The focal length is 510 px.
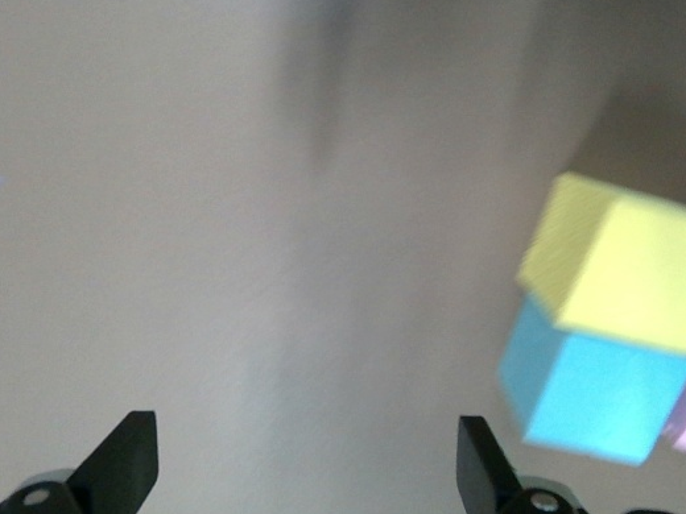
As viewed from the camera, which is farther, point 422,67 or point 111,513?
point 422,67

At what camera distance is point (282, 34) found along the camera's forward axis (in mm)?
248

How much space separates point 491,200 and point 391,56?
0.296 feet

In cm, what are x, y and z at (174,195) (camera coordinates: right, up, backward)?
(-9.2, 3.3, -27.7)

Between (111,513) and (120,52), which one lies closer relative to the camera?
(111,513)

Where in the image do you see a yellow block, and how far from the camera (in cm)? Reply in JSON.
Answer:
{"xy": [633, 264], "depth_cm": 21.5}

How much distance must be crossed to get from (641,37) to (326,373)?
0.790 feet

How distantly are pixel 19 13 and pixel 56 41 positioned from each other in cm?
2.1

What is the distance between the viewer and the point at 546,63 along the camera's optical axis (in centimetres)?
24.6

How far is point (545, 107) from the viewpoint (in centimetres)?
25.3

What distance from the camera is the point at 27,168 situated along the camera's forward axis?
0.28m

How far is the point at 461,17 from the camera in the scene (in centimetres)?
24.2

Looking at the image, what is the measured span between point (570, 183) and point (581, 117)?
0.113 feet

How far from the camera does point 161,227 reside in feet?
0.93

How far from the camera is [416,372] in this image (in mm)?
303

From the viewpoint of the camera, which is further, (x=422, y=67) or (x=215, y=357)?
(x=215, y=357)

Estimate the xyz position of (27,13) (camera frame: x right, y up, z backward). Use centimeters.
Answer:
(-15.8, 12.2, -25.1)

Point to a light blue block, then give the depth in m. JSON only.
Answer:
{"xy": [587, 389], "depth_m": 0.231}

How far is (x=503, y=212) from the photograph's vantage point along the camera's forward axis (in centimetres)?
27.1
